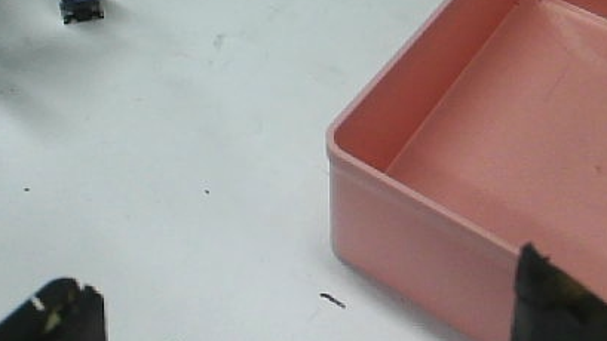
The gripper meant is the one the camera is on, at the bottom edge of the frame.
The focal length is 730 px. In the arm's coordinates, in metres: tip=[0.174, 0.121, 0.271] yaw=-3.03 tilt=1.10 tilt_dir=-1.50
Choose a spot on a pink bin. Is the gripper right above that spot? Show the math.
Pink bin: at (576, 107)
Going straight down, the gripper lands: below the picture
Gap right in the picture ≈ 0.208 m
Gap up in the picture ≈ 0.294 m
Picture right, in the arm's axes = (cos(yaw), sin(yaw)) = (cos(-3.03), sin(-3.03)) = (-0.994, -0.111)
Picture up, in the arm's axes = (-sin(yaw), cos(yaw)) = (0.111, -0.994)
Move = gap right * picture right + gap up * picture up = 0.208 * (-0.994, -0.111) + 0.294 * (0.111, -0.994) = (-0.174, -0.315) m
Goal = tip + move = (0.174, 0.121) + (-0.174, -0.315) = (0.000, -0.194) m
Length of the move = sqrt((-0.174)^2 + (-0.315)^2) = 0.360 m
Lined up (within 0.02 m)? 0.360 >= 0.02, so no
